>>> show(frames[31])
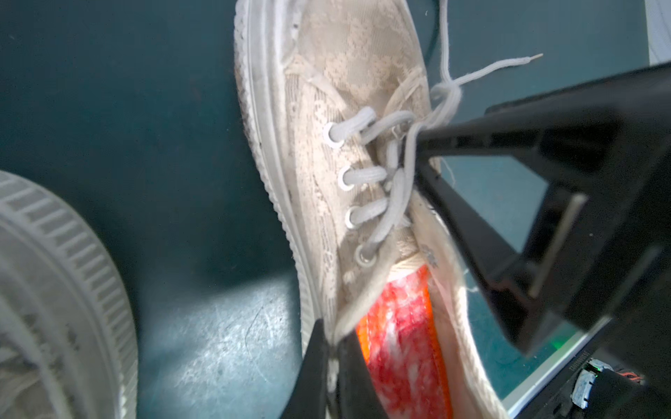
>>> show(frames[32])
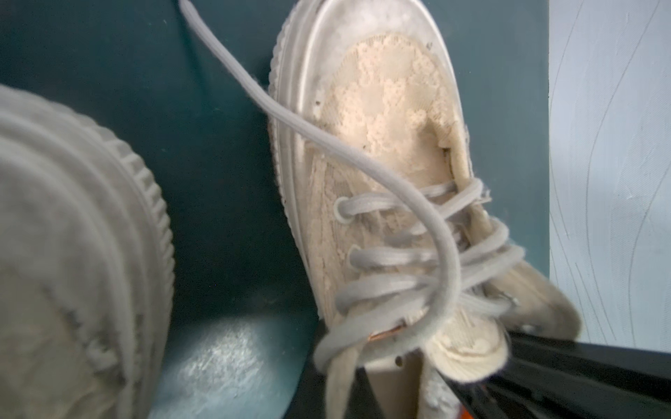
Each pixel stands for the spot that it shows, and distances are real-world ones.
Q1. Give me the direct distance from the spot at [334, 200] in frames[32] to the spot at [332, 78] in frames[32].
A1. It's about 4.6 cm.

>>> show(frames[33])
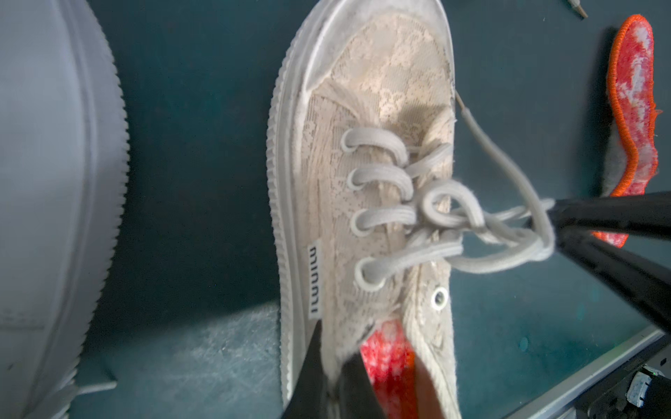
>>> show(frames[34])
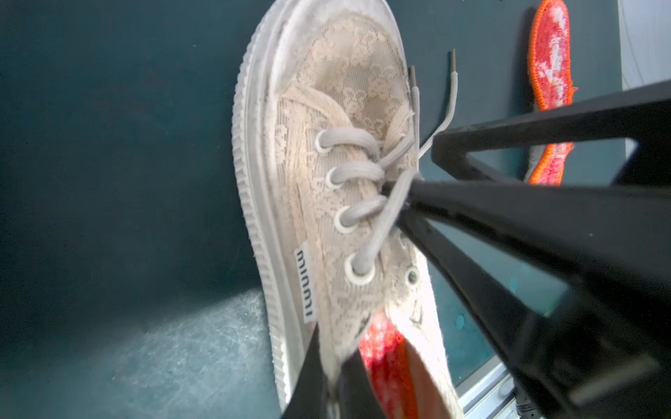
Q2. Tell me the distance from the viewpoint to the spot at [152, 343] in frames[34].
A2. I'd say 11.9 cm.

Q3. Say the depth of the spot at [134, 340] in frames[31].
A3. Maybe 11.2 cm.

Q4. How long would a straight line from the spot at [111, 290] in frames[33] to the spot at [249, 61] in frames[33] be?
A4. Roughly 12.7 cm.

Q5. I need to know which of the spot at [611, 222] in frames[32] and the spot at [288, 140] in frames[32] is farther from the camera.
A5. The spot at [611, 222] in frames[32] is the more distant one.

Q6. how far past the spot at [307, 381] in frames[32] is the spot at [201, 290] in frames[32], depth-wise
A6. About 3.8 cm.

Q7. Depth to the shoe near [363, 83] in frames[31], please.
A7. 11.2 cm, roughly.

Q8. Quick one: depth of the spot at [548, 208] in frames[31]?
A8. It's 7.2 cm away.

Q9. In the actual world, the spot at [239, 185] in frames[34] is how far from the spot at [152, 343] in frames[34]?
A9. 8.8 cm

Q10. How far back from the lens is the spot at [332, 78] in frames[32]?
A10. 9.2 cm, roughly.

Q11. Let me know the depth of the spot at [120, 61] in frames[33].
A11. Approximately 10.9 cm.

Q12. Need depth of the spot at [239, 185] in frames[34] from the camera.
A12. I'd estimate 11.8 cm.

